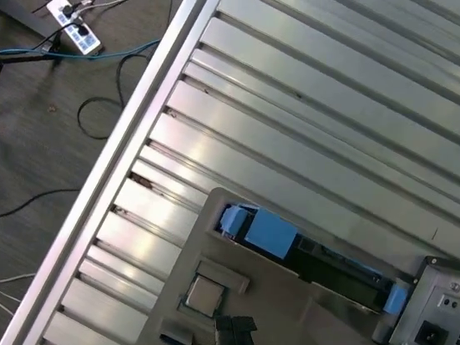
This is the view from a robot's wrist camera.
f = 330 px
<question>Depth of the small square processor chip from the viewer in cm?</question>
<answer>In camera coordinates, the small square processor chip has a depth of 33.3 centimetres.</answer>
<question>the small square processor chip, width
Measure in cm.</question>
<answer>The small square processor chip has a width of 3.4 centimetres.</answer>
